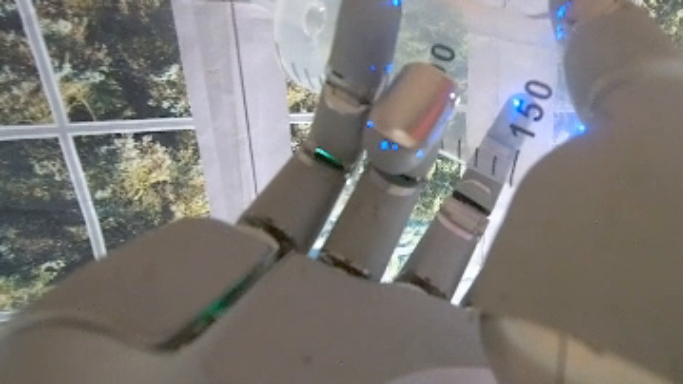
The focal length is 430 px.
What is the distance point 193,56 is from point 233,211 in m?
0.175

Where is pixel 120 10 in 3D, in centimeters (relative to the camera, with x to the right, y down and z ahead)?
(-19.9, -15.9, 46.0)

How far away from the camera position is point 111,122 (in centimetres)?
50.6

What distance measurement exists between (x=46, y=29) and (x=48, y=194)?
0.520ft

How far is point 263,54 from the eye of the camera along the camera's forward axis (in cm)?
49.4

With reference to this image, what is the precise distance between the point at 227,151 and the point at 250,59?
0.337ft

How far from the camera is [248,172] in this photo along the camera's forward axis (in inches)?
21.66

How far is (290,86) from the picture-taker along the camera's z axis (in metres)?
0.515

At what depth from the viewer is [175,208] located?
1.824 feet

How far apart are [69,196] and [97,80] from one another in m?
0.124

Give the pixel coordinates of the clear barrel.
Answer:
(487, 103)

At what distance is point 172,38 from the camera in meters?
0.477

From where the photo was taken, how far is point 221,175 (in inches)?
21.54

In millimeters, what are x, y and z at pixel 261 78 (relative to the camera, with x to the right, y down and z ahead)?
(-82, -117, 506)

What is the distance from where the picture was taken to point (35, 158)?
0.511 m
